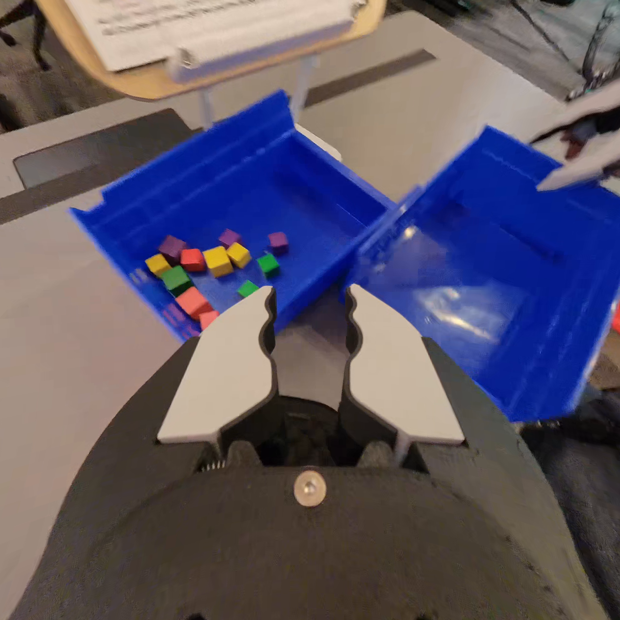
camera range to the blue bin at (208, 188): 332 millimeters
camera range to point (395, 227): 290 millimeters
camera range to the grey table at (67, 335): 298 millimeters
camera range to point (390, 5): 2251 millimeters
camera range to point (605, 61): 2086 millimeters
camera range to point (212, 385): 74 millimeters
